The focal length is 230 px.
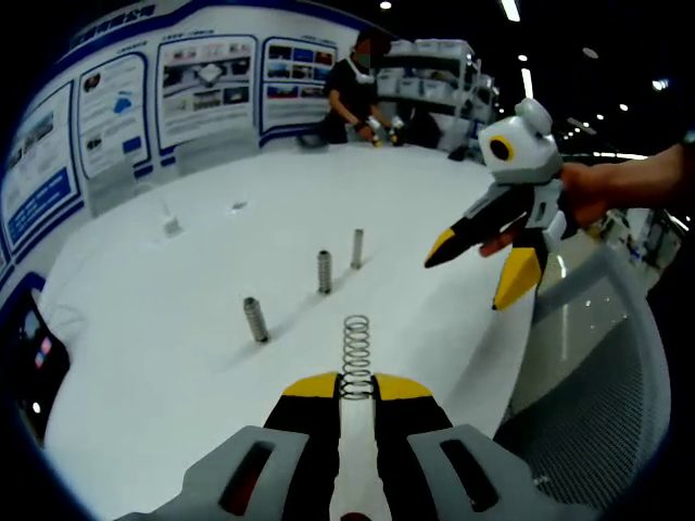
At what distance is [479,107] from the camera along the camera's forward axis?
223.9 cm

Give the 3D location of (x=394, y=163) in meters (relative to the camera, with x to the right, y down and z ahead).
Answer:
(0.191, -0.449, 0.928)

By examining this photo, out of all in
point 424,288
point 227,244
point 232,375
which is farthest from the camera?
point 227,244

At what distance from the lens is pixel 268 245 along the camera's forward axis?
35.8 centimetres

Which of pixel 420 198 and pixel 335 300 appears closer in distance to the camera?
pixel 335 300

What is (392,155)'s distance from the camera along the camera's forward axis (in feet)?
3.591

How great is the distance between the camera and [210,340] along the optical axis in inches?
8.26

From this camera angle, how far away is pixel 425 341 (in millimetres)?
233

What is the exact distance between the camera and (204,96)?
1261 mm

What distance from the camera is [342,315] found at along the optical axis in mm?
257

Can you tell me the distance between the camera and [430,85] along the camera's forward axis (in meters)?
1.793

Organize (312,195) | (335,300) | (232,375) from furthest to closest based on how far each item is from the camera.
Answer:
(312,195) → (335,300) → (232,375)

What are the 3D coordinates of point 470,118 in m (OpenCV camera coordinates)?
(1.619, -1.990, 2.346)

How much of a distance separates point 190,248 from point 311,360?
0.309 meters

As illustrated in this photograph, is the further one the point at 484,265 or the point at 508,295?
the point at 484,265

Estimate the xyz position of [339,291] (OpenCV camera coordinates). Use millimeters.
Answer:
(-15, 32, 287)

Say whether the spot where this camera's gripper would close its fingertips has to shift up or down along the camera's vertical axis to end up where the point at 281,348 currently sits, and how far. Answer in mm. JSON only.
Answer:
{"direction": "down", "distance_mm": 25}

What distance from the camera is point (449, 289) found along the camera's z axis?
302 mm

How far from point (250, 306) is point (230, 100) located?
2.227 metres

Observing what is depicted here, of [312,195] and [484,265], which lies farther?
[312,195]

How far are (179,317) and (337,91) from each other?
4.934 ft

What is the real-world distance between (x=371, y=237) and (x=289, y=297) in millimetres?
190

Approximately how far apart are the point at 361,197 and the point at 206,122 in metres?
1.900

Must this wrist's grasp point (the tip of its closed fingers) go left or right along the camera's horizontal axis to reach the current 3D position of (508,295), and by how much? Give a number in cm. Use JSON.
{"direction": "right", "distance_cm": 9.4}

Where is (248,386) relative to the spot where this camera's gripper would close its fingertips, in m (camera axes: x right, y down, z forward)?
(-0.099, 0.054, 0.062)

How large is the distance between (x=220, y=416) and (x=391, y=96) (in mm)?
2901

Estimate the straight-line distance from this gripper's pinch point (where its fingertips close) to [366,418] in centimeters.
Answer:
8.7
